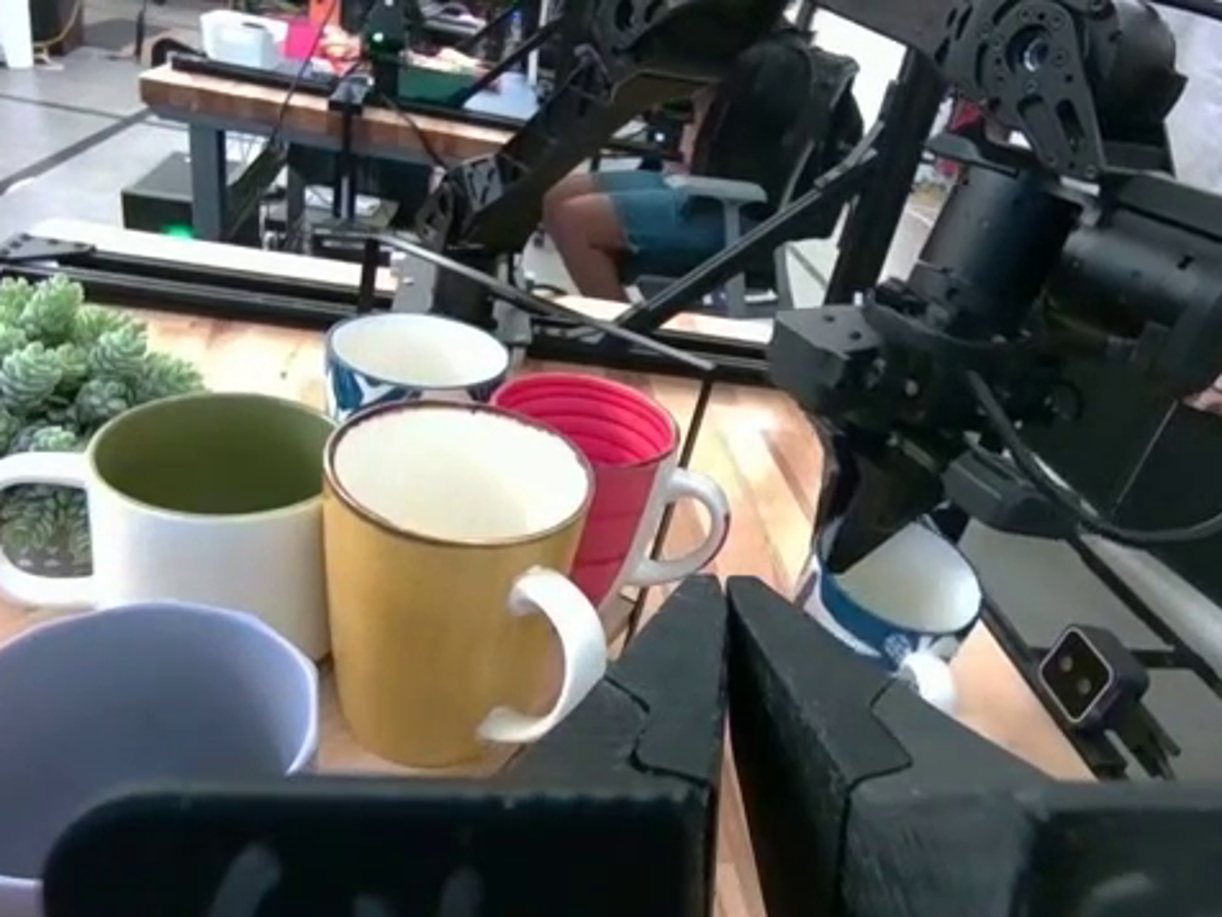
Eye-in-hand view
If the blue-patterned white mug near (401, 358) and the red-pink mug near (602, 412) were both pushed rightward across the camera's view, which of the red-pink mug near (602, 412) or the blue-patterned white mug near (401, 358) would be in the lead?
The red-pink mug
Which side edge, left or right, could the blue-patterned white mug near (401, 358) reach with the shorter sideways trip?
Left
